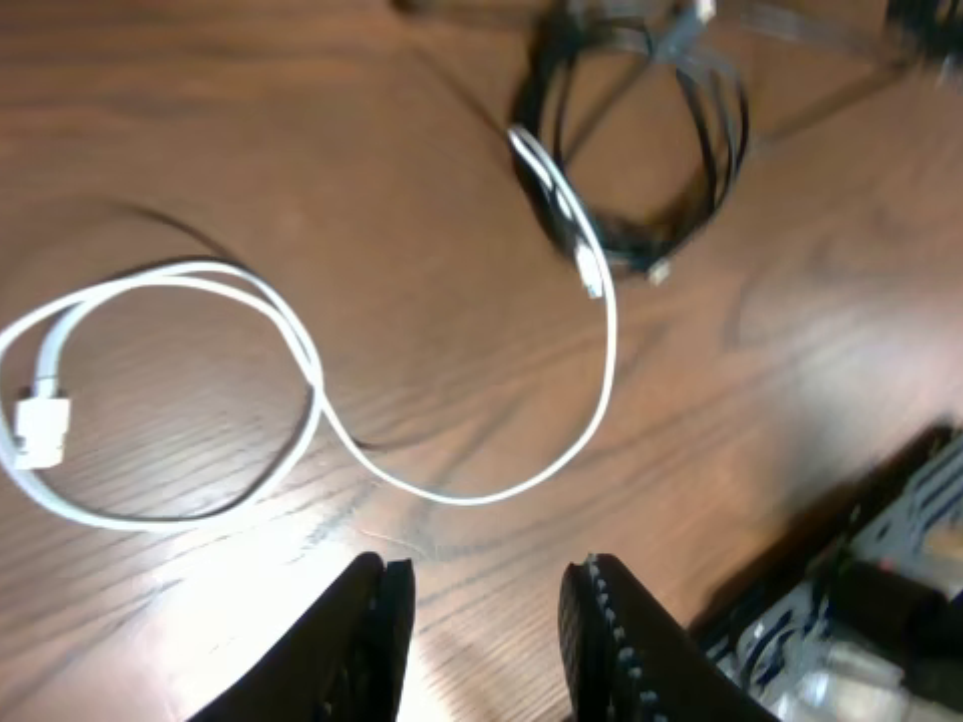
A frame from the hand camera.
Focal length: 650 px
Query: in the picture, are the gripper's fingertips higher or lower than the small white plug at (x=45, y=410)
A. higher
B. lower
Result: B
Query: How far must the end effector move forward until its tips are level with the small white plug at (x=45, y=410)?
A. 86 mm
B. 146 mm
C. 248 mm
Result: B
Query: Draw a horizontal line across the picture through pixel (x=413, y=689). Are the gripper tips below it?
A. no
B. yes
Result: A
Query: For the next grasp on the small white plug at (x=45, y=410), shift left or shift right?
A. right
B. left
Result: B
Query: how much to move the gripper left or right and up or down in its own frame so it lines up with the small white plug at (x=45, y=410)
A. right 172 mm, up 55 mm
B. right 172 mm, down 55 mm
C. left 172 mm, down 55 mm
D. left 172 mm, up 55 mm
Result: C
